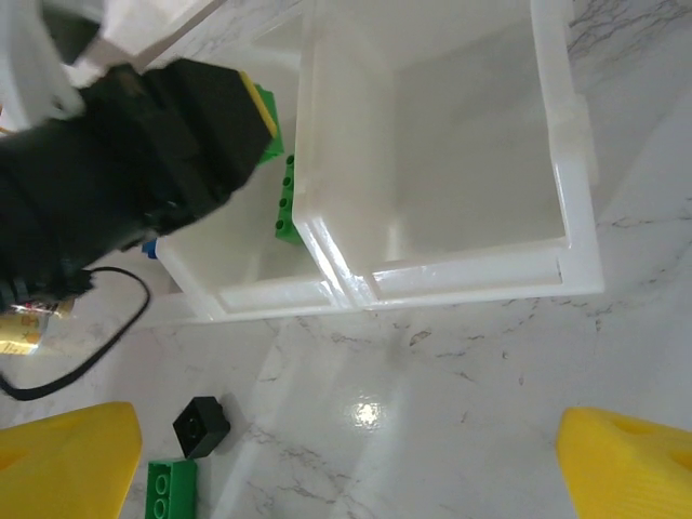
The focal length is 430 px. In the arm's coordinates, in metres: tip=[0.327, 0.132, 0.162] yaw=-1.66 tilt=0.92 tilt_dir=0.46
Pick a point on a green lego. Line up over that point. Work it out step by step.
Green lego: at (171, 481)
Going straight down, the gripper lands at: (520, 414)
Gap right in the picture ~ -0.242 m
Gap up in the picture ~ -0.050 m
Picture right, in the arm's axes = (cos(yaw), sin(yaw)) = (cos(-1.66), sin(-1.66)) = (-0.089, -0.996)
Picture up, in the arm's axes = (-sin(yaw), cos(yaw)) = (0.996, -0.089)
Move = gap right * picture right + gap up * picture up = -0.242 * (-0.089, -0.996) + (-0.050) * (0.996, -0.089) = (-0.028, 0.245) m
Goal = tip + move = (0.327, 0.132) + (-0.028, 0.245) = (0.299, 0.377) m
Distance to move = sqrt((-0.028)**2 + 0.245**2) = 0.247 m
Lined up to begin with (within 0.02 m)? 0.247 >= 0.02, so no
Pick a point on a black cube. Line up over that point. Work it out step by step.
Black cube: at (200, 426)
Going straight down, the gripper lands at: (520, 414)
Gap right in the picture ~ -0.215 m
Gap up in the picture ~ -0.011 m
Picture right, in the arm's axes = (cos(yaw), sin(yaw)) = (cos(-1.66), sin(-1.66)) = (-0.089, -0.996)
Picture up, in the arm's axes = (-sin(yaw), cos(yaw)) = (0.996, -0.089)
Move = gap right * picture right + gap up * picture up = -0.215 * (-0.089, -0.996) + (-0.011) * (0.996, -0.089) = (0.008, 0.215) m
Goal = tip + move = (0.327, 0.132) + (0.008, 0.215) = (0.335, 0.347) m
Distance to move = sqrt(0.008**2 + 0.215**2) = 0.215 m
Lined up to begin with (within 0.02 m)? 0.215 >= 0.02, so no
